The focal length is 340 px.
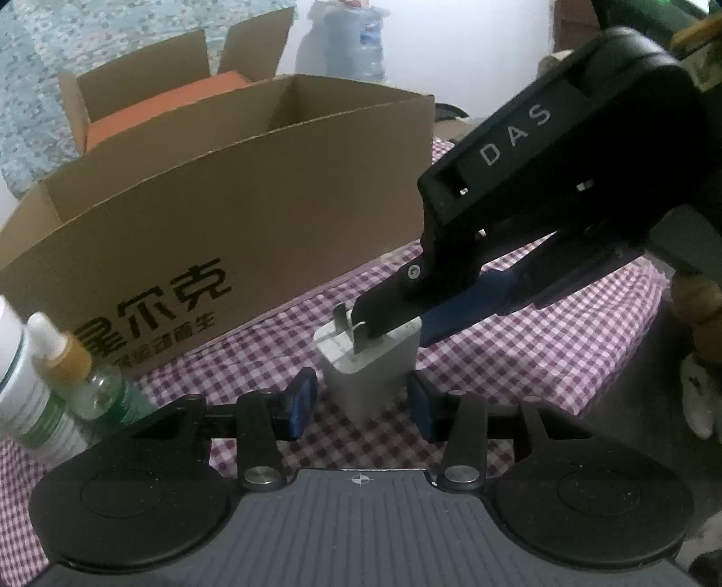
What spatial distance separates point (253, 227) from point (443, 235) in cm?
11.6

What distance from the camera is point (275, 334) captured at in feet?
0.637

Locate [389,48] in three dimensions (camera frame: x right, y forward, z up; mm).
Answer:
(132, 1374, 1258)

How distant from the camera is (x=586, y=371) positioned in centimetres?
16.1

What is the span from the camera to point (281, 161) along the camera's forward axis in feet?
0.502

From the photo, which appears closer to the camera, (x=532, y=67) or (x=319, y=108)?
(x=319, y=108)

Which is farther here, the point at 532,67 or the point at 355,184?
the point at 532,67

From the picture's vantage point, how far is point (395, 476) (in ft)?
0.207

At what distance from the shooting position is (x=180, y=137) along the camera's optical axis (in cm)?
27.4

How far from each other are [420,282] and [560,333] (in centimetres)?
13.2

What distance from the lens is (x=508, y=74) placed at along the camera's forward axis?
1.871 m

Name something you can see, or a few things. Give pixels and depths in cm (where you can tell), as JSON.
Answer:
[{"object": "small green-labelled bottle", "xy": [104, 389], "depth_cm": 11.0}, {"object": "white bottle", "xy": [23, 384]}, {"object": "white plug charger", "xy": [368, 375], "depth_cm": 13.2}, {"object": "open cardboard box", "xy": [235, 190], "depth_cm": 14.8}, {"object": "orange box", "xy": [174, 98], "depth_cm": 56.8}, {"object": "plush toy", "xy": [700, 398]}]

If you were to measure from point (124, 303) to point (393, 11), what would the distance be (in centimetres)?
182.3

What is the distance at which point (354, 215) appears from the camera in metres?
0.204

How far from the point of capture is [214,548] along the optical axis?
0.039 m

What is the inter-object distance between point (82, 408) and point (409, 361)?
0.149m

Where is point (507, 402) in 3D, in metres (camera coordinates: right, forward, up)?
(0.074, 0.156, -0.054)

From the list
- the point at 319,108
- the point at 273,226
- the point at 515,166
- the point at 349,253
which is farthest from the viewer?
the point at 319,108
